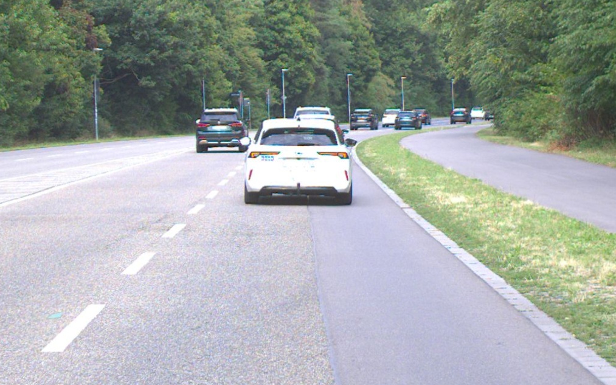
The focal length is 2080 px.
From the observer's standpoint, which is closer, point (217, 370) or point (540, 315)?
point (217, 370)

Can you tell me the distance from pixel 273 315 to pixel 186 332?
4.03 ft

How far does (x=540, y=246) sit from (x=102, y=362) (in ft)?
36.8

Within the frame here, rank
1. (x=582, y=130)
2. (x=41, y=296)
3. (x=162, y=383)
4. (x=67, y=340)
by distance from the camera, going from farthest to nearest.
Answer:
(x=582, y=130) → (x=41, y=296) → (x=67, y=340) → (x=162, y=383)

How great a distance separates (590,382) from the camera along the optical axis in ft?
39.4

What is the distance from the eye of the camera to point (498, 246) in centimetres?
2345

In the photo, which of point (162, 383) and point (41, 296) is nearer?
point (162, 383)

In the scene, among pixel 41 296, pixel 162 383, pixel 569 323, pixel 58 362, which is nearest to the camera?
pixel 162 383

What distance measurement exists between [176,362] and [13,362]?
989 mm

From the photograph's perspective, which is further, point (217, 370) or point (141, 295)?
point (141, 295)

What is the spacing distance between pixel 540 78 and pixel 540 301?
60456 millimetres

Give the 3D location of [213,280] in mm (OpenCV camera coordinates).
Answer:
(-840, 781, 18561)

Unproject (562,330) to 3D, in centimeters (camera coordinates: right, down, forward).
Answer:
(182, 98, 1492)

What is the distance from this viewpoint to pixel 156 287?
1770 centimetres

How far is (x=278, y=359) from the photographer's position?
42.3 ft

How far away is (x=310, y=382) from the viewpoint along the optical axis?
11.8 meters

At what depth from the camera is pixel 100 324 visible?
14.8 m

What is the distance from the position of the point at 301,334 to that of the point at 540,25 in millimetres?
65966

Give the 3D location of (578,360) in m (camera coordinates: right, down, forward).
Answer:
(1.70, 1.05, 13.15)

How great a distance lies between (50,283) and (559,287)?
14.6 ft

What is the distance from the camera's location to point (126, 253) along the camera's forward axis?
21.9 meters

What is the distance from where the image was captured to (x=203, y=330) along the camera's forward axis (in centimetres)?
1440

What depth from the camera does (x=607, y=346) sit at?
13760 millimetres
